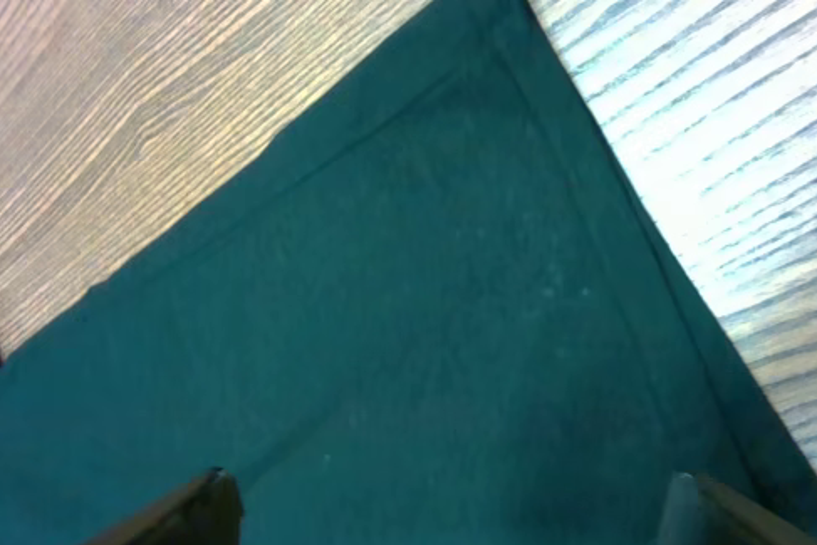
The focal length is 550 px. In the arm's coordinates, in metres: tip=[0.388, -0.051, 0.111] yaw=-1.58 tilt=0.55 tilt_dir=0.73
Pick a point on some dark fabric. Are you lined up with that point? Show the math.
Dark fabric: pixel (410, 334)
Spot straight below the gripper: (574, 381)
Error right in the image ≈ -0.071 m
Error up in the image ≈ 0.014 m
Image right, in the arm's axes = (cos(yaw), sin(yaw)) = (cos(-1.58), sin(-1.58)) = (-0.009, -1.000)
Image up, in the arm's axes = (-sin(yaw), cos(yaw)) = (1.000, -0.009)
Move = error right · image right + error up · image up = -0.071 · (-0.009, -1.000) + 0.014 · (1.000, -0.009) = (0.015, 0.071) m
Target = tip + move = (0.388, -0.051) + (0.015, 0.071) = (0.403, 0.020) m
Distance to move = √(0.015² + 0.071²) = 0.073 m
Lined up (within 0.02 m)? 0.073 ≥ 0.02, so no
